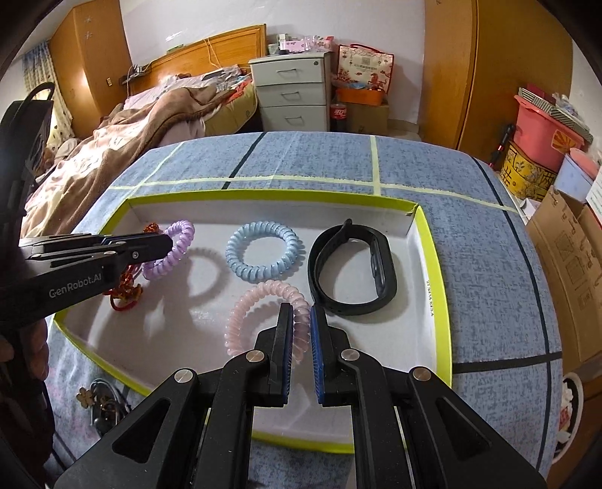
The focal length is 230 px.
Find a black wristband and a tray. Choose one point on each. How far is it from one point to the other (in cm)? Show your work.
Black wristband: at (324, 245), depth ~ 14.9 cm
Tray: at (174, 328), depth ~ 13.6 cm
Difference in the image plane ~ 11.6 cm
Depth difference = 14.9 - 13.6 = 1.3 cm
Straight-line distance = sqrt(difference in the image plane**2 + depth difference**2) = sqrt(11.6**2 + 1.3**2) = 11.7 cm
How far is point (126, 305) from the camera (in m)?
0.14
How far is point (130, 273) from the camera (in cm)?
15.0
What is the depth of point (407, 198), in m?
0.20
